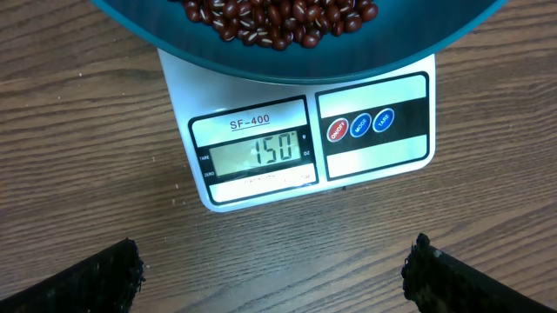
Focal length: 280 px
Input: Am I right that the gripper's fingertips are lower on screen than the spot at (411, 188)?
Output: yes
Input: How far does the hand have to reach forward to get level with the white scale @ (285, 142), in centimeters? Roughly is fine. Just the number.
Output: 9
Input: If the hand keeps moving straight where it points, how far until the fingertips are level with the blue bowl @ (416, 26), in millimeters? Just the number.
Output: 45
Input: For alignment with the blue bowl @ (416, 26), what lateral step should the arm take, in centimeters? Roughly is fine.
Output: 5 to the right
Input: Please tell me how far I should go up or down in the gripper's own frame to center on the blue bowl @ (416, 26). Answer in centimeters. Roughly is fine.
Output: 7 up
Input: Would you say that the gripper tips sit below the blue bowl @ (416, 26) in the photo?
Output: yes
